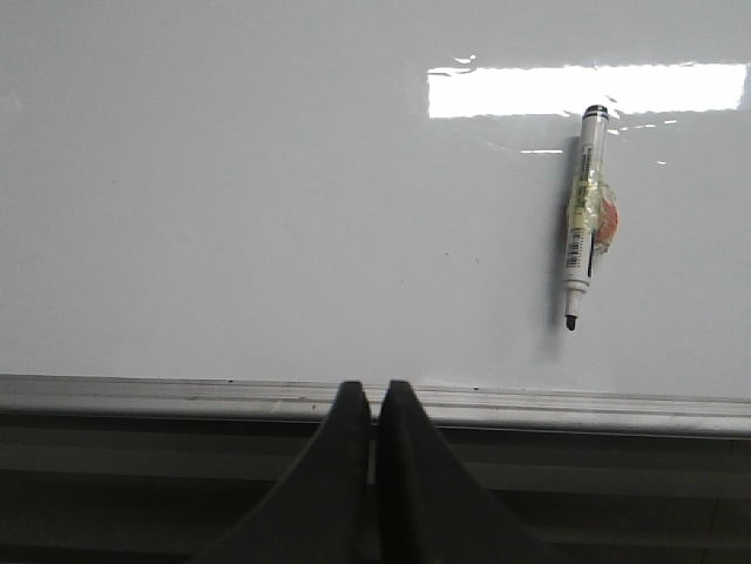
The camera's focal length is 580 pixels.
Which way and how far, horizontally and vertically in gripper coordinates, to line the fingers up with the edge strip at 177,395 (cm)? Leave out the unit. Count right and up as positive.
[-10.8, -11.3]
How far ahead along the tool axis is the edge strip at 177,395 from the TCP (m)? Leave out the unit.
0.181
